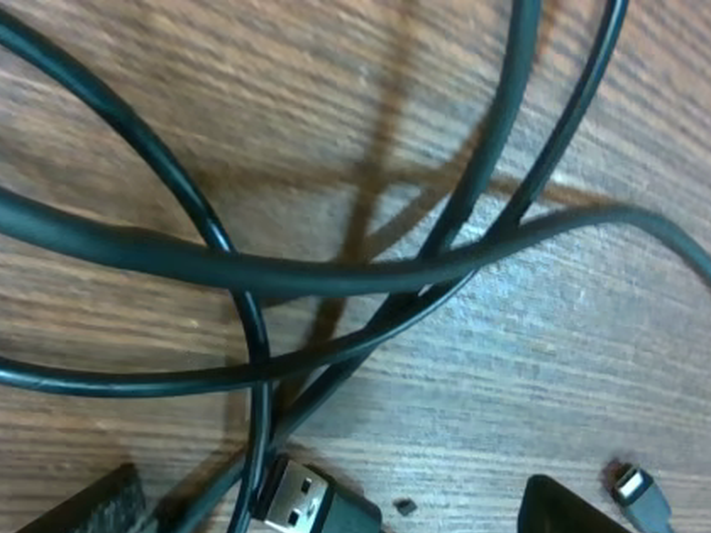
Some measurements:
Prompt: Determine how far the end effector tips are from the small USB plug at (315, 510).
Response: 1.5 centimeters

